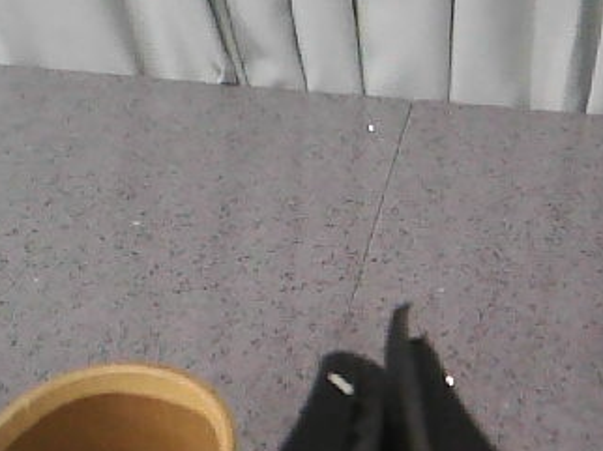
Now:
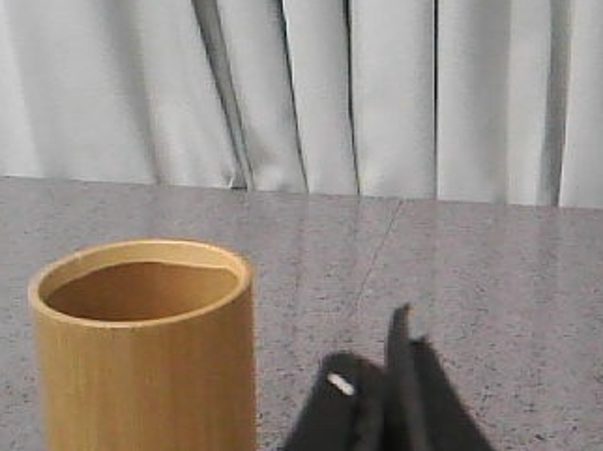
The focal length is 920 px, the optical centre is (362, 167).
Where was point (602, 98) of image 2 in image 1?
out of view
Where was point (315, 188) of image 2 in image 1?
[315, 85]
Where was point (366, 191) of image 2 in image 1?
[371, 91]
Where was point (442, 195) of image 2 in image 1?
[457, 97]
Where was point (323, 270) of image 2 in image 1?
[325, 216]
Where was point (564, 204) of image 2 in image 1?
[594, 111]
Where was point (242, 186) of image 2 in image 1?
[234, 81]
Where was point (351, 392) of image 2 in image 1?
on the gripper
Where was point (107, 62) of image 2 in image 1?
out of view
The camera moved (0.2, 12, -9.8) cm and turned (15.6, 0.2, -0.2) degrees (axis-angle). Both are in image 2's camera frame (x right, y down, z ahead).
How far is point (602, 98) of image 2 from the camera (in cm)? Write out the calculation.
Match in image 1: out of view, so can't triangulate
Depth ≈ 77.8 cm
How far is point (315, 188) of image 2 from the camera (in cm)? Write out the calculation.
Match in image 1: (315, 85)
Lens distortion: small
With the camera's turn undone = (315, 85) rotated by (-15.6, -0.2, 0.2) degrees = (311, 337)
Parallax in y = 337 - 188 = 149 px
Pixels from centre = 337 - 167 = 170 px
Depth = (focal length * move down - pixels from centre * move ahead) / parallax = (920 * 12 - 170 * (-9.8)) / 149 = (11040 - (-1666)) / 149 = 12706 / 149 = 85.3 cm
